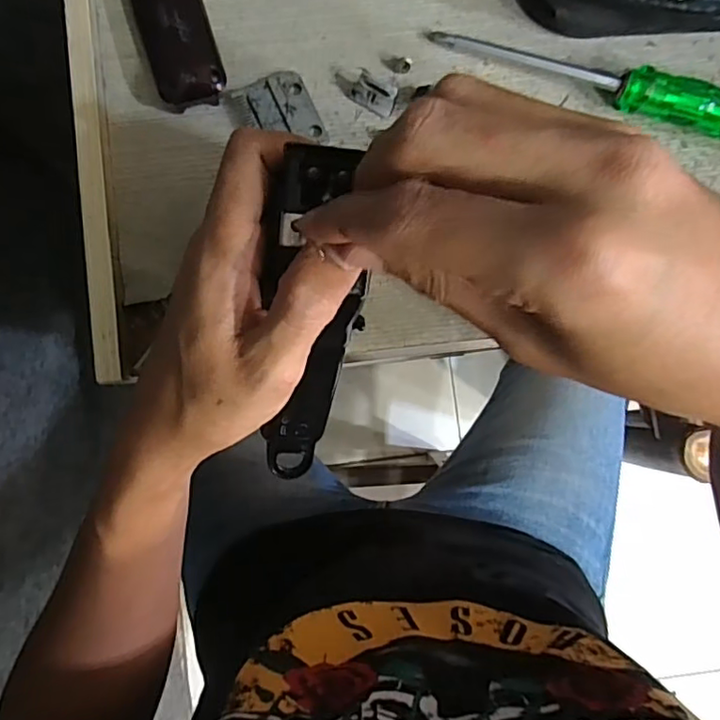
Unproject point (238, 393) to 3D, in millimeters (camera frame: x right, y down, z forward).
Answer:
(-47, 13, 221)

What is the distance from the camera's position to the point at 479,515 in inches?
23.62

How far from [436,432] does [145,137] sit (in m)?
0.94

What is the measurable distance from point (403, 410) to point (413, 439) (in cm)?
5.9

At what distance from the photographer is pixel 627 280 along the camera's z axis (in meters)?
0.14

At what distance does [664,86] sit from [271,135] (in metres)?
0.20

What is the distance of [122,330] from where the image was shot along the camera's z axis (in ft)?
0.91

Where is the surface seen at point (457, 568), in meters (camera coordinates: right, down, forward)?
(0.080, 0.174, 0.497)

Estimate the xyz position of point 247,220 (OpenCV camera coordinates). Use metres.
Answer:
(-0.043, -0.053, 0.213)

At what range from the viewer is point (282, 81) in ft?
0.95

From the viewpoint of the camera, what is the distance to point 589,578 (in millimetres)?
594

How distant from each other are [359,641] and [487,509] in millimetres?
257

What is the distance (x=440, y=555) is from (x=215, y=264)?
1.257 feet

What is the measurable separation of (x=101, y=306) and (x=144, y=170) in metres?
0.07

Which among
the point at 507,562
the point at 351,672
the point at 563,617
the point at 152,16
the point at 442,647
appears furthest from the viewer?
the point at 507,562

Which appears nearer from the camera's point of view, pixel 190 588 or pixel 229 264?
pixel 229 264

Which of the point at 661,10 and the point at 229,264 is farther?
the point at 661,10

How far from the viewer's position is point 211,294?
0.21 m

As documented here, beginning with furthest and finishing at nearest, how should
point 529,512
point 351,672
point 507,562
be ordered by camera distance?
point 529,512
point 507,562
point 351,672

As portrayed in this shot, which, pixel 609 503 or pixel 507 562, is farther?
pixel 609 503

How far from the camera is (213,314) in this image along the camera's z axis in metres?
0.21

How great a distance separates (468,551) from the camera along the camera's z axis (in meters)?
0.54

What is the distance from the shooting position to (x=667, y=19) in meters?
0.28
